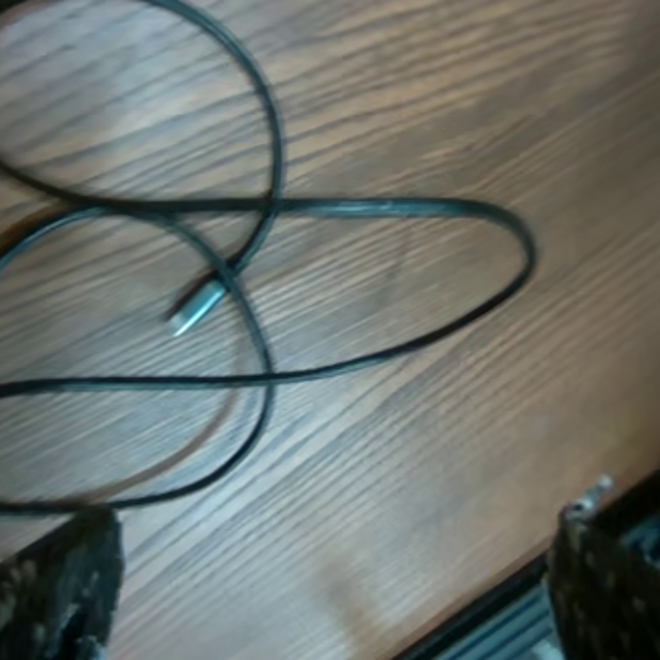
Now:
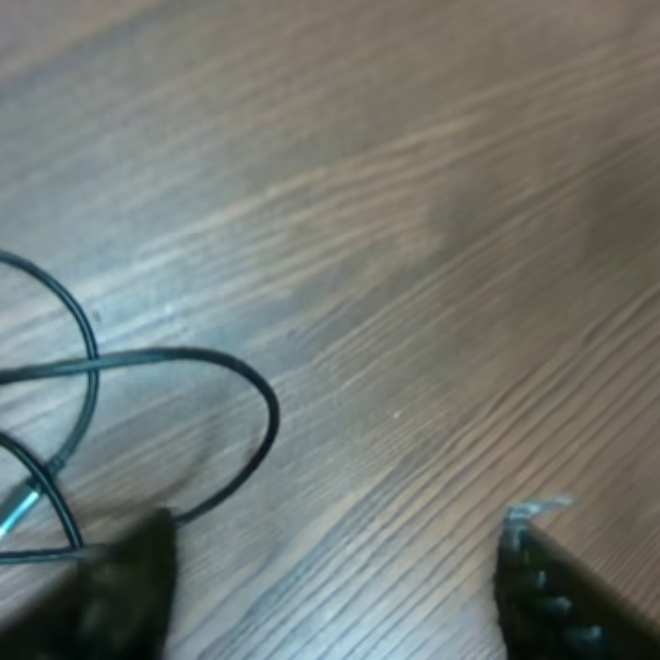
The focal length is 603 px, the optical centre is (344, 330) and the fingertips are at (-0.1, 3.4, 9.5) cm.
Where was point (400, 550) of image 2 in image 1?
[509, 364]
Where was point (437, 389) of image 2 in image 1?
[579, 222]
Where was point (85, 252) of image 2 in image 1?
[280, 21]
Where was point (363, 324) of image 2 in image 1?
[535, 146]
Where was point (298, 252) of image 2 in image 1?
[491, 55]
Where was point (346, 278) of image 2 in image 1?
[530, 93]
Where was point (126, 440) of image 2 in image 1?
[296, 252]
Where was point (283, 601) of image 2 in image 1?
[410, 398]
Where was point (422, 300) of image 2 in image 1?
[592, 127]
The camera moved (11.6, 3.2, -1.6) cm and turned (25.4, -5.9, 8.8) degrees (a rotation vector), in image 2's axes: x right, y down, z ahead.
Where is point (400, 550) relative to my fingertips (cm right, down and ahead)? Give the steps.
In image 1: (509, 364)
Lens distortion: small
With the camera's turn undone = (509, 364) rotated by (-25.4, 5.9, -8.8) degrees = (632, 628)
Disparity in x = 632 − 400 = 232 px
Pixels from centre = 632 − 344 = 288 px
Depth = (focal length × move right − pixels from centre × move ahead) ÷ disparity = (603 × 11.6 − 288 × (-1.6)) ÷ 232 = (6994.8 − (-460.8)) ÷ 232 = 7455.6 ÷ 232 = 32.1 cm
Right of the camera = (x − centre x) × depth ÷ focal length = (400 − 344) × 32.1 ÷ 603 = 3.0 cm
Down from the camera = (y − centre y) × depth ÷ focal length = (550 − 330) × 32.1 ÷ 603 = 11.7 cm
Offset = (right, down, depth) − fingertips = (3.0, 11.7, 32.1) − (-0.1, 3.4, 9.5) = (3.1, 8.3, 22.6) cm
Would the fingertips close on that exact spot? no
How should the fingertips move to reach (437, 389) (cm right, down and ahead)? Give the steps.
In image 1: (579, 222)
Lens distortion: small
With the camera's turn undone = (579, 222) rotated by (-25.4, 5.9, -8.8) degrees = (657, 452)
Disparity in x = 657 − 437 = 220 px
Pixels from centre = 657 − 344 = 313 px
Depth = (focal length × move right − pixels from centre × move ahead) ÷ disparity = (603 × 11.6 − 313 × (-1.6)) ÷ 220 = (6994.8 − (-500.8)) ÷ 220 = 7495.6 ÷ 220 = 34.1 cm
Right of the camera = (x − centre x) × depth ÷ focal length = (437 − 344) × 34.1 ÷ 603 = 5.3 cm
Down from the camera = (y − centre y) × depth ÷ focal length = (389 − 330) × 34.1 ÷ 603 = 3.3 cm
Offset = (right, down, depth) − fingertips = (5.3, 3.3, 34.1) − (-0.1, 3.4, 9.5) = (5.4, -0.1, 24.6) cm
Would the fingertips close on that exact spot? no
